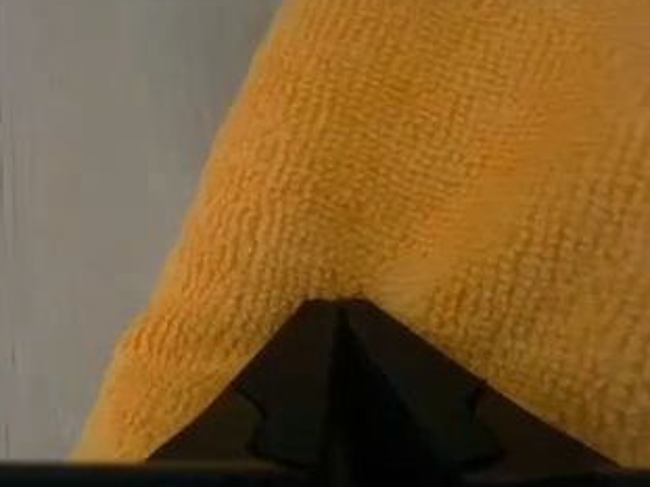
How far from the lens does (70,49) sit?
130 millimetres

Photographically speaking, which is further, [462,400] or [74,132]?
[74,132]

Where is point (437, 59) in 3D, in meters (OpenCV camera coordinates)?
(0.018, -0.030, 0.110)

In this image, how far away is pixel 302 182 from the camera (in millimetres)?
105

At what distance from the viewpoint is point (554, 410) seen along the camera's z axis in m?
0.091

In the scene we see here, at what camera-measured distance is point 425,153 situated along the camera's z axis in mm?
107

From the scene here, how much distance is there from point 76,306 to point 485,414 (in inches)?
2.92

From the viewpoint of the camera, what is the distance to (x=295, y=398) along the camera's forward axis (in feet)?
0.235

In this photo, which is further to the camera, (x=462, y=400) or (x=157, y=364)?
(x=157, y=364)

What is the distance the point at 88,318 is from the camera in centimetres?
11.3

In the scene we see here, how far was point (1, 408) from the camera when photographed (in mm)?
113

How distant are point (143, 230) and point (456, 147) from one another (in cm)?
5.4

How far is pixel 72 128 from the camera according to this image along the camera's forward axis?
0.125 metres

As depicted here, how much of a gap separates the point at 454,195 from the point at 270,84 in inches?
1.33

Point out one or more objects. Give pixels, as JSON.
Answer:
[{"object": "orange towel", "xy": [531, 153]}]

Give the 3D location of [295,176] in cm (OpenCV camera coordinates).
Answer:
(-0.5, -1.0, 10.5)

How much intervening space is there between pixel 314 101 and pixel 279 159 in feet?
0.037

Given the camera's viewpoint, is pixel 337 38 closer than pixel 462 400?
No
